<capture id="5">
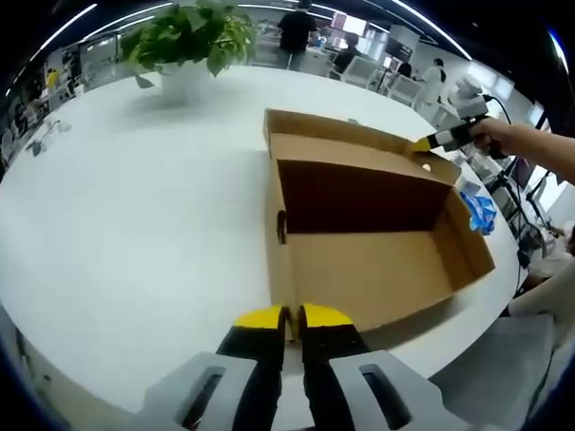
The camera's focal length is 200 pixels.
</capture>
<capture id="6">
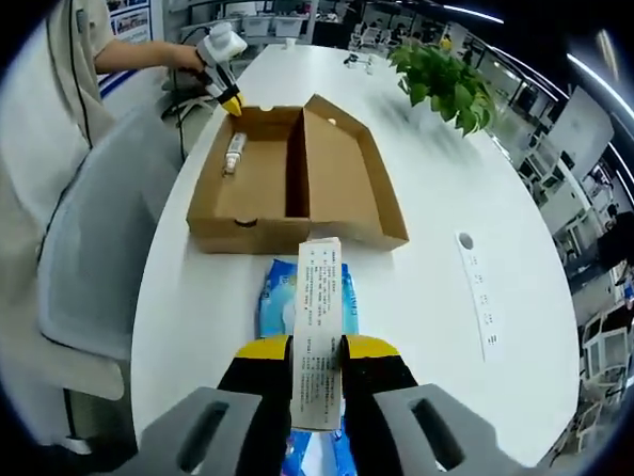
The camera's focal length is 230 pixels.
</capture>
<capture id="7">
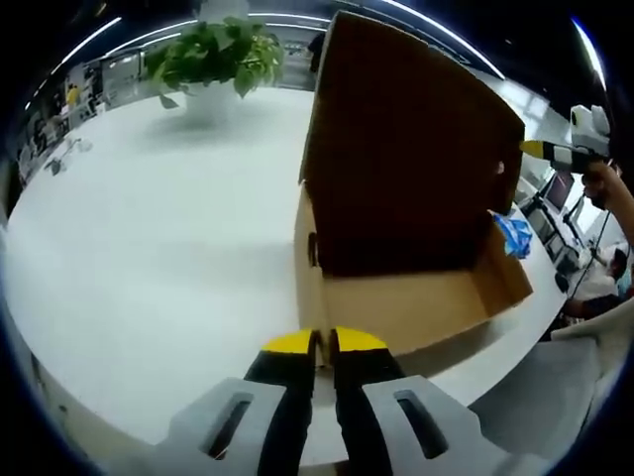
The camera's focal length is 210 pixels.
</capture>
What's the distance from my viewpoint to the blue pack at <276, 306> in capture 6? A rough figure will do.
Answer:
26cm
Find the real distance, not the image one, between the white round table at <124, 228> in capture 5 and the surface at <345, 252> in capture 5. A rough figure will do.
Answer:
28cm
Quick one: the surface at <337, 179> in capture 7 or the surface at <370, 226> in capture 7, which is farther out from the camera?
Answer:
the surface at <370, 226> in capture 7
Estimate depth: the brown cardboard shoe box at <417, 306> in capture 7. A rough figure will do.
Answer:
21cm
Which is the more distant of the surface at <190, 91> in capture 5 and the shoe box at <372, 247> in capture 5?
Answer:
the surface at <190, 91> in capture 5
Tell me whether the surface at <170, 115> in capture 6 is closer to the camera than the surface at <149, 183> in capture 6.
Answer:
no
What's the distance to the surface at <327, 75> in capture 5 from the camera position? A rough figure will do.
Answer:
228cm
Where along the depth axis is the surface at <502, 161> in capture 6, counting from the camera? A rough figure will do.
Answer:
68cm
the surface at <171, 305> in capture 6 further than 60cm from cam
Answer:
no
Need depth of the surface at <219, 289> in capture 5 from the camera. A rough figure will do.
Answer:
18cm
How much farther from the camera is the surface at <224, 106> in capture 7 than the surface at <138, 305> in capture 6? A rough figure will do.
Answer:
15cm
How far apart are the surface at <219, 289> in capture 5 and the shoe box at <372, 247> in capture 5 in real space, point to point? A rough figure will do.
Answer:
18cm
